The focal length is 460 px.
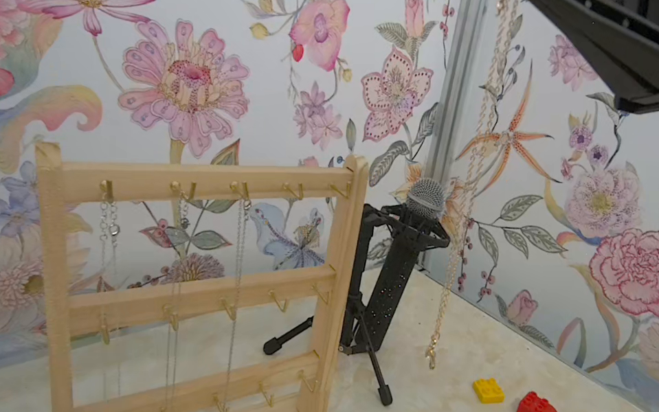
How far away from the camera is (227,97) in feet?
2.070

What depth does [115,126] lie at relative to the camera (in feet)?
1.872

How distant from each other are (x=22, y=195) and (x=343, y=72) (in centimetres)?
42.4

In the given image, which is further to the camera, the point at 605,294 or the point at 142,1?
the point at 605,294

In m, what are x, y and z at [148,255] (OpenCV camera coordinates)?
(-0.222, 0.061, 0.643)

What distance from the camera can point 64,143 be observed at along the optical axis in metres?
0.550

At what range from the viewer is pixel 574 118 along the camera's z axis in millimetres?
702

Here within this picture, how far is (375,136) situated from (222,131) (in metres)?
0.273

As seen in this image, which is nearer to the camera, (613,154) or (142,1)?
(142,1)

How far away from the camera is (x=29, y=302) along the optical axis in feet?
1.906

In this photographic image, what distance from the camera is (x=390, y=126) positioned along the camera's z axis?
0.825 meters

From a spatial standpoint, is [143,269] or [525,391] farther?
[143,269]

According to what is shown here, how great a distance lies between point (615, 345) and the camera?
0.665m

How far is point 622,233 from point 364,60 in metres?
0.478

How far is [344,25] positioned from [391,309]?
1.293ft

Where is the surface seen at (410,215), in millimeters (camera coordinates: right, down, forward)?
(105, 11, 572)

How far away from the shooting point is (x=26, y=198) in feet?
1.800
